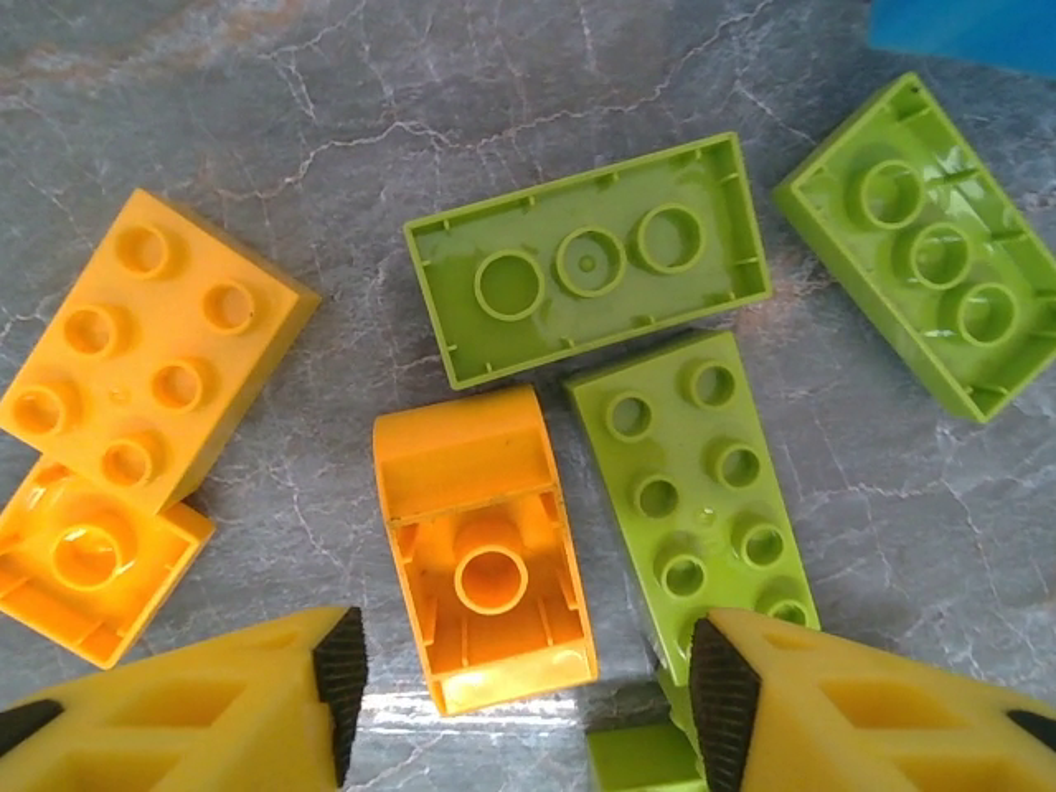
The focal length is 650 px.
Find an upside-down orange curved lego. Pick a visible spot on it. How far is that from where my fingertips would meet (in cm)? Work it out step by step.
Where the fingertips would meet: pixel (528, 637), depth ≈ 9.4 cm
Upside-down orange curved lego: pixel (479, 570), depth ≈ 12.1 cm
Forward = object depth - fingertip depth = 12.1 - 9.4 = 2.7 cm
Right of the fingertips ≈ -0.9 cm
Down from the fingertips ≈ -0.3 cm
Total distance = √(forward² + right² + down²) = √(2.7² + (-0.9)² + (-0.3)²) = 2.9 cm
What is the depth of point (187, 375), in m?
0.11
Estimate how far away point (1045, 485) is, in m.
0.15
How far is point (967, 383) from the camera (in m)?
0.14
